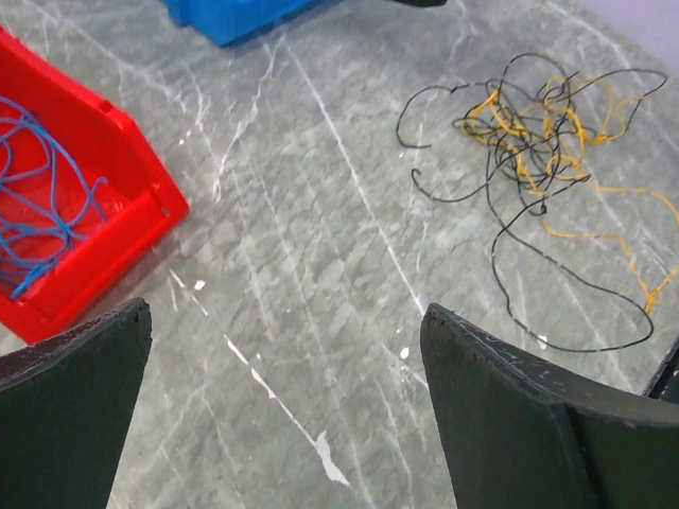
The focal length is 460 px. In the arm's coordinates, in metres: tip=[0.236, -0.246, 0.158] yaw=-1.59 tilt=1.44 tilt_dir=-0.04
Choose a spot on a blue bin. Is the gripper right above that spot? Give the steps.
Blue bin: at (225, 20)
Where the gripper would land: (250, 412)
Offset right in the image ≈ -0.046 m
Offset up in the image ≈ 0.293 m
Image right, in the arm's axes = (cos(yaw), sin(yaw)) = (cos(-1.59), sin(-1.59)) = (-0.019, -1.000)
Image up, in the arm's axes = (-sin(yaw), cos(yaw)) = (1.000, -0.019)
Move = offset right × image right + offset up × image up = -0.046 × (-0.019, -1.000) + 0.293 × (1.000, -0.019) = (0.294, 0.040) m
Goal = tip + move = (0.236, -0.246) + (0.294, 0.040) = (0.530, -0.206) m
Length of the move = √(0.294² + 0.040²) = 0.297 m
Lined up (within 0.02 m)? 0.297 ≥ 0.02, so no
